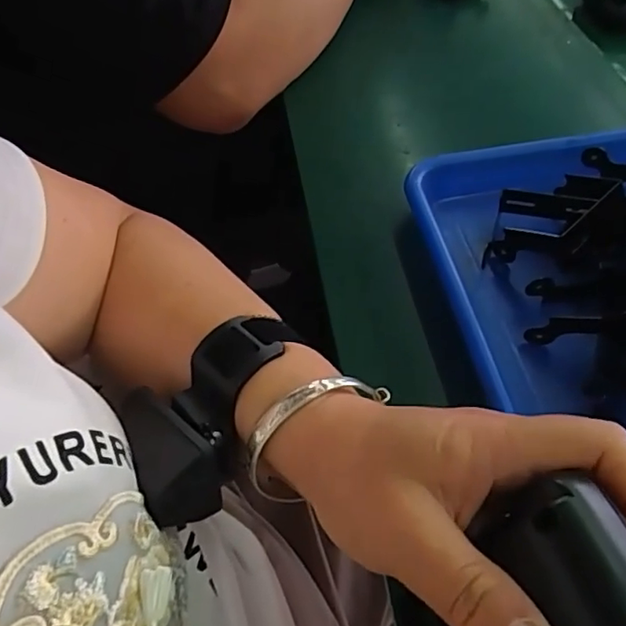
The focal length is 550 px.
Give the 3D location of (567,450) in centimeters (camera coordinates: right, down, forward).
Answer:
(8.0, 4.2, 17.3)

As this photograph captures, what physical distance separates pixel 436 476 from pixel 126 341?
0.176m

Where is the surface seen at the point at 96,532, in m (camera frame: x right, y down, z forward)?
(-0.071, 0.071, 0.200)

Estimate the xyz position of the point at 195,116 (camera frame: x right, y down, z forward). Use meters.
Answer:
(-0.094, -0.160, 0.442)

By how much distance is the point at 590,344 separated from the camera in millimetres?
290

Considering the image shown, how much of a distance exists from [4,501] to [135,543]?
5.0 cm

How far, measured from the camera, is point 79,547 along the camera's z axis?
195 mm

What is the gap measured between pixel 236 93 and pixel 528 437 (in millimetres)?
349

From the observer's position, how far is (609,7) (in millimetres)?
490

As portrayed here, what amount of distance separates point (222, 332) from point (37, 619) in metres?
0.120

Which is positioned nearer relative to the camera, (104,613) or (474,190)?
(104,613)

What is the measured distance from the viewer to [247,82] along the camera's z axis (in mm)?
424

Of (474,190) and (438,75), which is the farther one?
(438,75)

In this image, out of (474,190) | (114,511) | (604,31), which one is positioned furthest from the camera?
(604,31)

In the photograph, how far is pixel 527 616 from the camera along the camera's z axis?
15.5cm

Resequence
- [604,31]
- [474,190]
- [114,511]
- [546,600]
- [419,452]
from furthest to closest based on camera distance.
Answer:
[604,31] > [474,190] > [114,511] > [419,452] > [546,600]

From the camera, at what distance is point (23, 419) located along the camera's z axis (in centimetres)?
19.4

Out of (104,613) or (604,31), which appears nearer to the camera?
(104,613)

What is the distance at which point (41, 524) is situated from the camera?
0.618ft

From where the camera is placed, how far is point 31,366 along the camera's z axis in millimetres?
205

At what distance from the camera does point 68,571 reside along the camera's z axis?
0.191 meters

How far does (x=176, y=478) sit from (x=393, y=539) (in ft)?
0.309

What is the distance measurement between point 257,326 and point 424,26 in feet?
1.433
